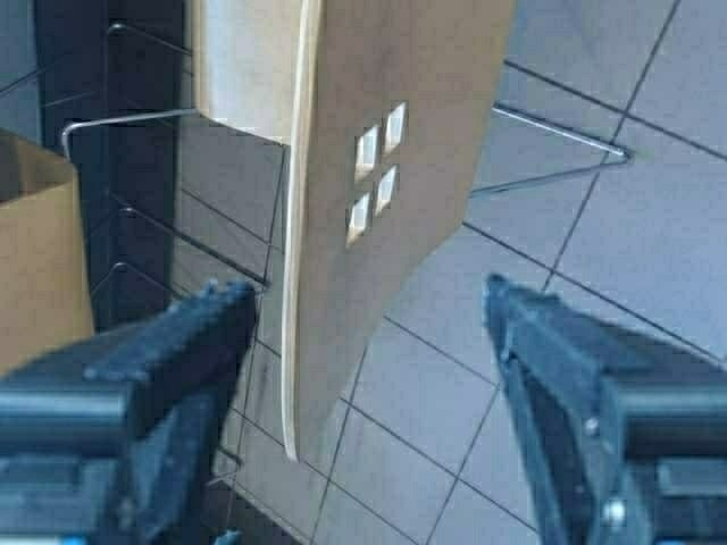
The difference in camera distance, pixel (253,414) minus pixel (361,229), is 1.4 m.
Pixel (262,170) and pixel (253,414) are 0.7 m apart.
The camera's distance to pixel (219,501) is greater than its distance to pixel (629,239) by 0.9 m.
The picture puts pixel (643,249) at a depth of 1.1 m.
From the viewpoint of this photo, pixel (31,106) is 1.4 m away.
The z-distance from the camera to pixel (262,170) is 1.4 m.
Pixel (361,229) lies at a distance from pixel (643,249) of about 0.8 m.
